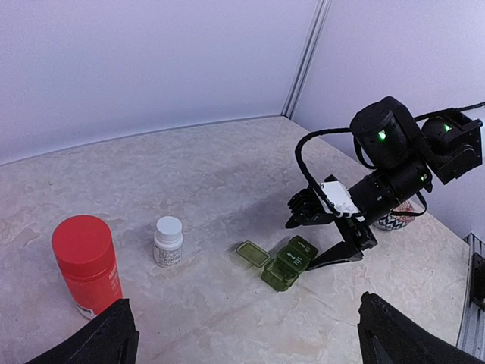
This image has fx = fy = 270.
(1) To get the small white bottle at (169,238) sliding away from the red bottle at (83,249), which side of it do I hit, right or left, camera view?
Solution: Left
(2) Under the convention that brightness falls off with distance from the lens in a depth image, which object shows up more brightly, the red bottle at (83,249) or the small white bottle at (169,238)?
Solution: The red bottle
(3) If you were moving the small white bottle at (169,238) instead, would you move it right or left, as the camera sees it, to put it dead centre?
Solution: Right
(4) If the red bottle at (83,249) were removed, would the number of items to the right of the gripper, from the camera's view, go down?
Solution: No
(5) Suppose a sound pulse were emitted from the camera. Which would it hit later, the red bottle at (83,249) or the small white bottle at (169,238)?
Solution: The small white bottle
